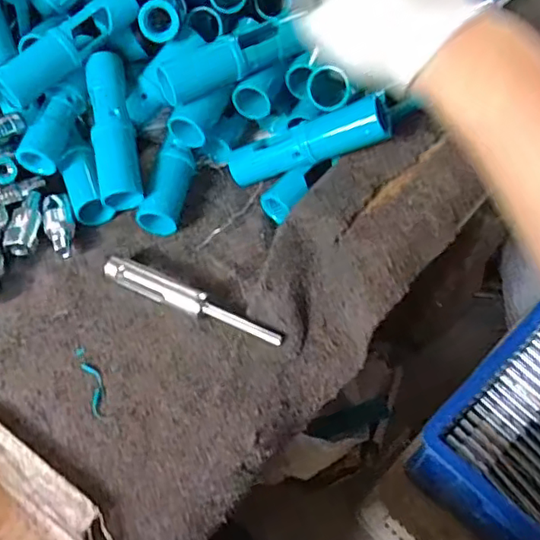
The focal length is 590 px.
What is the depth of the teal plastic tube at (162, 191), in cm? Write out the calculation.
Opposite edges: (184, 147), (151, 234)
Actual size parallel to the image plane ≈ 6.9 cm
Size in pixels = √((184 − 151)² + (234 − 147)²) = 93 px
Depth = focal length × actual size ÷ size in pixels = 590 × 6.9 ÷ 93 = 43.8 cm
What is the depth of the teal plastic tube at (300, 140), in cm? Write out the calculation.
Opposite edges: (230, 175), (387, 114)
Actual size parallel to the image plane ≈ 12.0 cm
Size in pixels = √((387 − 230)² + (175 − 114)²) = 168 px
Depth = focal length × actual size ÷ size in pixels = 590 × 12.0 ÷ 168 = 42.1 cm
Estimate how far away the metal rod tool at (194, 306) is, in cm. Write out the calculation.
Opposite edges: (105, 263), (283, 344)
Actual size parallel to the image plane ≈ 13.1 cm
Size in pixels = √((283 − 105)² + (344 − 263)²) = 196 px
Depth = focal length × actual size ÷ size in pixels = 590 × 13.1 ÷ 196 = 39.4 cm
